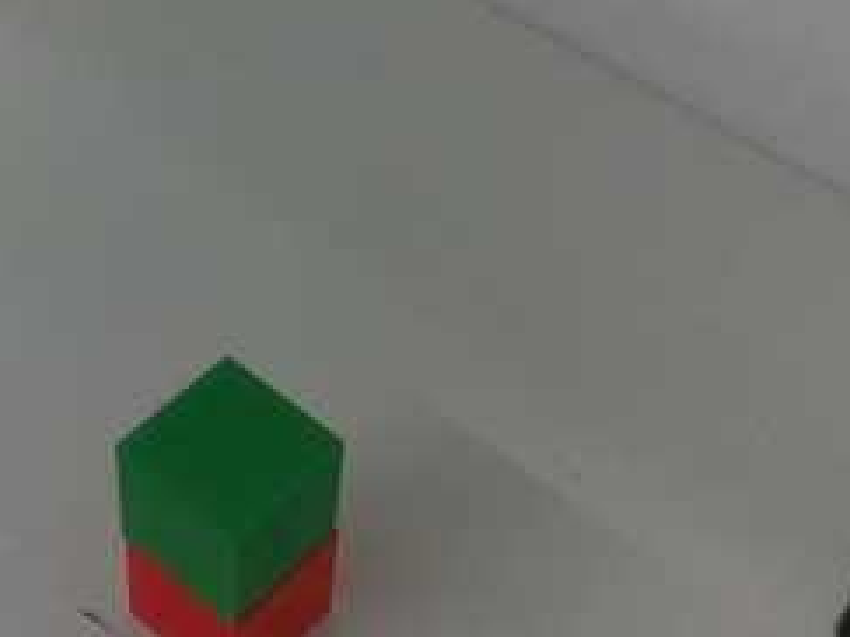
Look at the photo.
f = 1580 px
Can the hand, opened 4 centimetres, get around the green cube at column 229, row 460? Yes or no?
no
